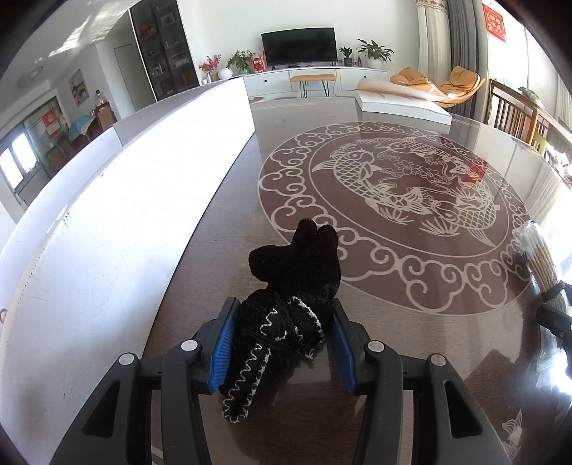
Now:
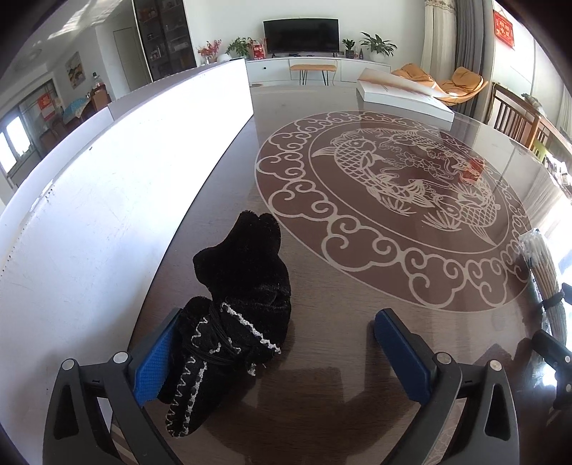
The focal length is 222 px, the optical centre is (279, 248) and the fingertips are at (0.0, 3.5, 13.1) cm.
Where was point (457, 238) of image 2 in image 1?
[455, 242]
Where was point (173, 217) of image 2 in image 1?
[182, 236]
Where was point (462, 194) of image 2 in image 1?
[461, 198]
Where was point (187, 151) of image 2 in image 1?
[194, 172]
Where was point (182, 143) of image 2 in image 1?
[188, 166]
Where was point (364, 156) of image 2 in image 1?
[362, 167]
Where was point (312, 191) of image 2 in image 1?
[312, 206]
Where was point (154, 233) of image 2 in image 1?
[165, 252]
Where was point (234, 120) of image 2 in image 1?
[237, 138]
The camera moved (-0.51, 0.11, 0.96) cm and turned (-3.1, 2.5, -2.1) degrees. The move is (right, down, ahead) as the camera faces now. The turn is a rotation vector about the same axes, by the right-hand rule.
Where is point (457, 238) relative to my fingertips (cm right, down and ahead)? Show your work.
Same point in image 1: (455, 242)
Lens distortion: too large to triangulate
Depth ≈ 13.6 cm
Right of the camera ≈ 14.4 cm
Down from the camera ≈ -0.8 cm
From the fingertips = (right, down, depth) − fingertips = (14.4, -0.8, 13.6) − (0.0, 3.5, 13.1) = (14.4, -4.3, 0.5) cm
Between the fingers? no
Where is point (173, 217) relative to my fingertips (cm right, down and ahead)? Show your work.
Same point in image 1: (182, 236)
Lens distortion: small
Corrected for the turn = (182, 236) rotated by (3.1, -2.5, 2.1) degrees = (170, 220)
Parallax in x = 170 − 173 = -3 px, too small to triangulate
Depth ≈ 15.9 cm
Right of the camera ≈ -8.4 cm
Down from the camera ≈ -2.4 cm
From the fingertips = (right, down, depth) − fingertips = (-8.4, -2.4, 15.9) − (0.0, 3.5, 13.1) = (-8.4, -5.9, 2.8) cm
Between the fingers? no
